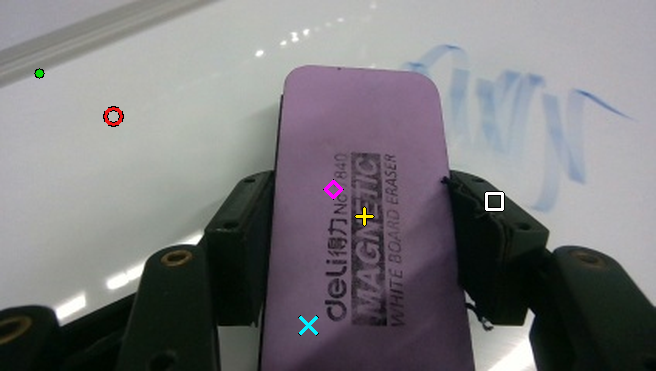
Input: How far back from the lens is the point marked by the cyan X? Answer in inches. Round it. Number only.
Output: 3
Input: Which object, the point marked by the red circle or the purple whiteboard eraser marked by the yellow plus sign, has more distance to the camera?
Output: point marked by the red circle
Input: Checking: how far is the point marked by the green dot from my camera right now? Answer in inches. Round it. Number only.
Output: 5
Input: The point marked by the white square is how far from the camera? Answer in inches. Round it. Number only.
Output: 3
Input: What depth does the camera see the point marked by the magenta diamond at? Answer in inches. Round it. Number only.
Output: 3
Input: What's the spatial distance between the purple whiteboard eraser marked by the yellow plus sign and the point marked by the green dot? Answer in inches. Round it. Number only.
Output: 6
